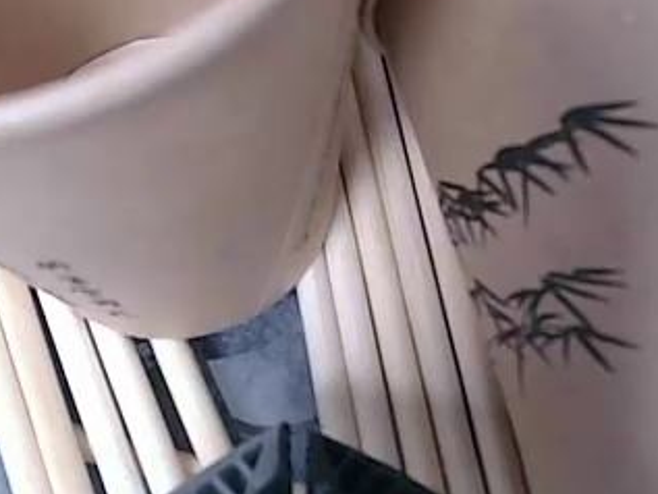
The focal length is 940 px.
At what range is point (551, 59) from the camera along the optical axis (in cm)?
10.1

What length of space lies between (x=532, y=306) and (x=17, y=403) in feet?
0.272

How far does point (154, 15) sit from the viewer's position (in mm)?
164

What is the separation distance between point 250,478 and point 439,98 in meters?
0.052

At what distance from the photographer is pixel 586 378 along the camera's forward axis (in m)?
0.103

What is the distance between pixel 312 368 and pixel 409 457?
21 mm

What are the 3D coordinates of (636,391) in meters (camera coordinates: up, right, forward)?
(-0.015, 0.033, 0.099)

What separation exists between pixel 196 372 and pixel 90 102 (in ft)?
0.277

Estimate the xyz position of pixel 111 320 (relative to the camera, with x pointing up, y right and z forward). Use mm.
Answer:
(-10, -31, 132)

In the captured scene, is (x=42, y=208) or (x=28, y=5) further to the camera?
(x=28, y=5)

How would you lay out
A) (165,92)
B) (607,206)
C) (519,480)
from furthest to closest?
(519,480)
(607,206)
(165,92)

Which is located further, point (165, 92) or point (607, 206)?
point (607, 206)

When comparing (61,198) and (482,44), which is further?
(482,44)

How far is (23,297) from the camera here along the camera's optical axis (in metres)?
0.154

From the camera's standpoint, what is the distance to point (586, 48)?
0.324 ft

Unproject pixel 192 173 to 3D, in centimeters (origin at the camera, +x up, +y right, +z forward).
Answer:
(0.7, -1.2, 8.6)

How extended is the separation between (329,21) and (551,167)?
3.3 cm

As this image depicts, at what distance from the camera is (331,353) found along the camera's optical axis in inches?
5.95

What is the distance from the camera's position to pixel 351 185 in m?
0.160

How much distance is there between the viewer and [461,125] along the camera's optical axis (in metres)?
0.112

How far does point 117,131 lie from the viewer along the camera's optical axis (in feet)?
0.236

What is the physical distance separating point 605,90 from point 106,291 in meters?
0.060

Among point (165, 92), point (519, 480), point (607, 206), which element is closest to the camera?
point (165, 92)
